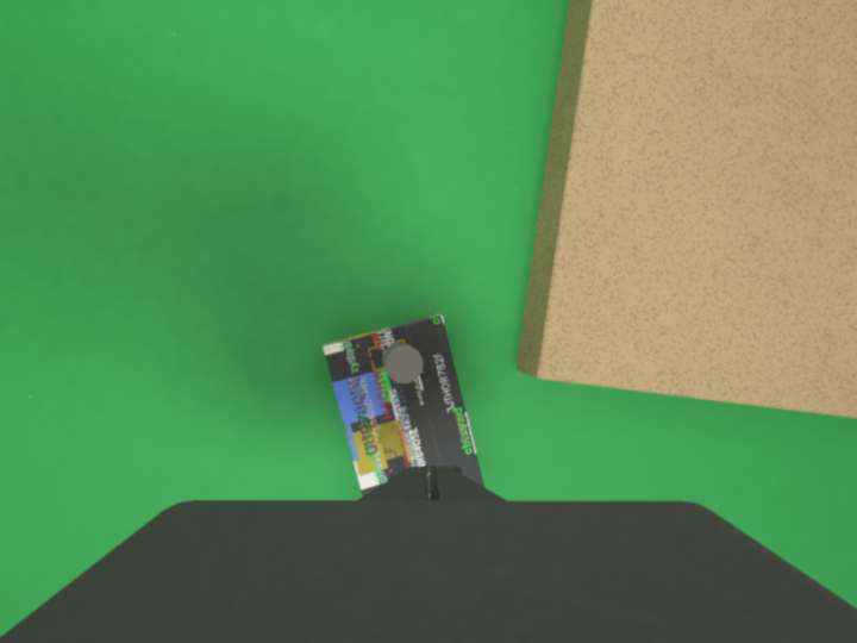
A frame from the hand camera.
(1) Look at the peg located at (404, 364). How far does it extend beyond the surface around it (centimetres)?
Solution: 1.7
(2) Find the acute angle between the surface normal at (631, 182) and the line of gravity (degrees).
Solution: 0
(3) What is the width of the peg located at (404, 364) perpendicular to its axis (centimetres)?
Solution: 1.5
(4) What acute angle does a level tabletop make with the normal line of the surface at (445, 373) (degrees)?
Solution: 90
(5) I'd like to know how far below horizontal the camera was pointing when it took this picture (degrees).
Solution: 80
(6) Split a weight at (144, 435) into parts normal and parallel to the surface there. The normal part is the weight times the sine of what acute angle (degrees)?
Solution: 90
